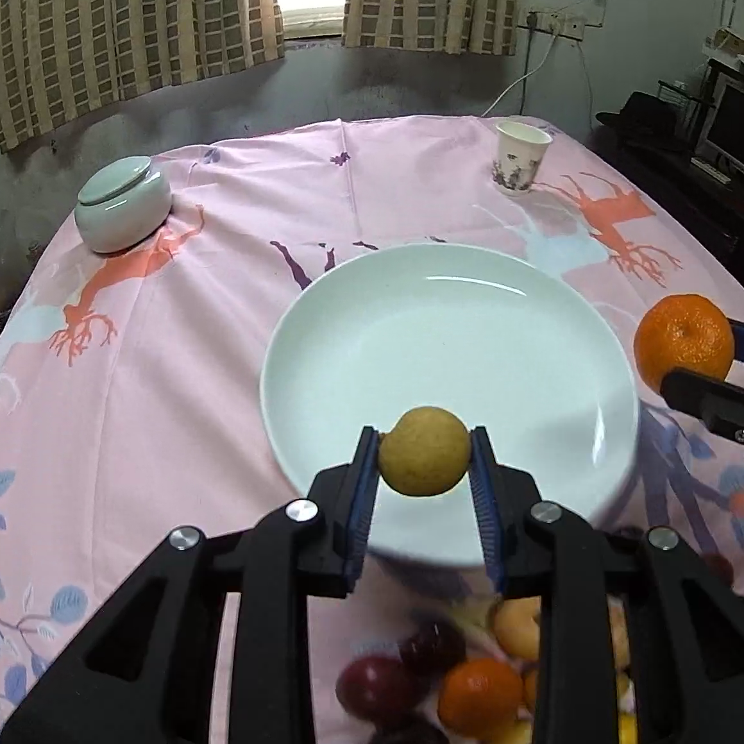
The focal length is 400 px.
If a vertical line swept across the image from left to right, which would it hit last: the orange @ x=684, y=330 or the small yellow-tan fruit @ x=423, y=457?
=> the orange
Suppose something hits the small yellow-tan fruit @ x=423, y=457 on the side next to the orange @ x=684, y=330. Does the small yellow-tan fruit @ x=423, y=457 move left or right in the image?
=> left
